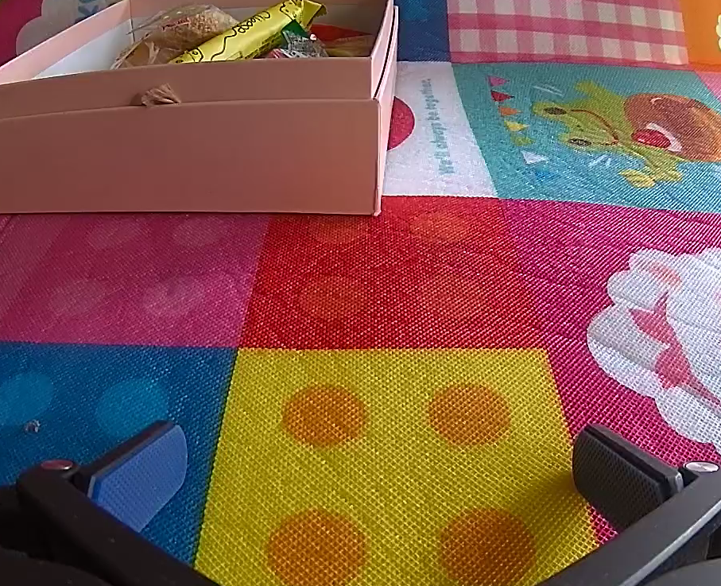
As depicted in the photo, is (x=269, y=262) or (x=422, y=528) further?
(x=269, y=262)

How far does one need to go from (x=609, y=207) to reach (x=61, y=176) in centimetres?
25.3

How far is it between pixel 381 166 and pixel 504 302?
0.247 ft

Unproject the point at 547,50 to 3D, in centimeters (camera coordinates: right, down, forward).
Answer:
(13.6, -17.8, 39.5)

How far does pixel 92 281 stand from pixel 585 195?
0.727 feet

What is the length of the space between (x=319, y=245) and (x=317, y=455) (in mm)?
99

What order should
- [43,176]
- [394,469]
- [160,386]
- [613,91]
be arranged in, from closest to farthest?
[394,469]
[160,386]
[43,176]
[613,91]

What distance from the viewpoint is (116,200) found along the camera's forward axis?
250 mm

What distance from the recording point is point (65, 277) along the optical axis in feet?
0.72

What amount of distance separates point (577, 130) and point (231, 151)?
0.20 metres

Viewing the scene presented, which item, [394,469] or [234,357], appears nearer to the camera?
[394,469]

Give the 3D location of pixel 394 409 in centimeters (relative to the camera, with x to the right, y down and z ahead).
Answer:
(1.0, 3.3, 16.8)

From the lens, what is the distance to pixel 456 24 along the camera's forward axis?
39.7 centimetres

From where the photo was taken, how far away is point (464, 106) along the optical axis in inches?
13.69

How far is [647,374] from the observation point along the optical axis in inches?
6.89

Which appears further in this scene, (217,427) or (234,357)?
(234,357)

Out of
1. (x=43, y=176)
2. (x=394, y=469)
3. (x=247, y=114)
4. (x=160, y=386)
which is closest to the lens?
(x=394, y=469)

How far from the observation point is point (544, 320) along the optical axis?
0.645ft

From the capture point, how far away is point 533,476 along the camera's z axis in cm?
14.8

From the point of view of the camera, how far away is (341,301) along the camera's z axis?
20.6 cm

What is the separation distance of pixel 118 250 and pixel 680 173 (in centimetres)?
28.4

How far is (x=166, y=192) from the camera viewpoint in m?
0.24

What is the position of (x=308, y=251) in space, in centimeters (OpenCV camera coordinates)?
(-2.0, -1.6, 23.0)
